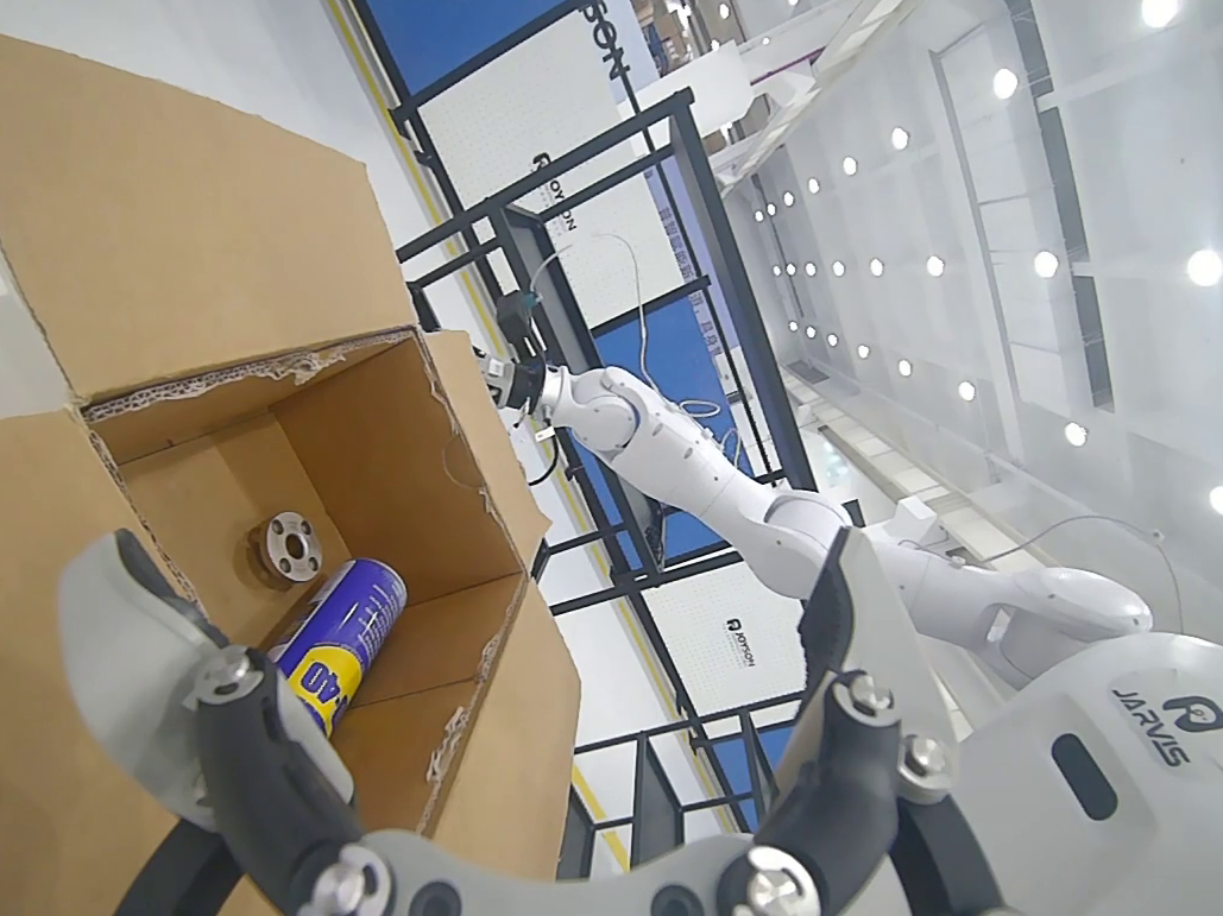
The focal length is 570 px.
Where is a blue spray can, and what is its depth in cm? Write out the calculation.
Position in the image: (340, 644)
Edge pixels: (306, 618), (372, 660)
Size in the image = √((372 − 306)² + (660 − 618)²) = 78 px
True size ≈ 5.4 cm
Depth = focal length × true size / size in the image = 570 × 5.4 / 78 = 39.5 cm
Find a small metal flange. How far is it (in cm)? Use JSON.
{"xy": [287, 547], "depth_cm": 43.7}
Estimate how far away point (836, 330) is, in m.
6.12
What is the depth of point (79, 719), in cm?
13.0
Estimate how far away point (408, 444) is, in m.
0.47
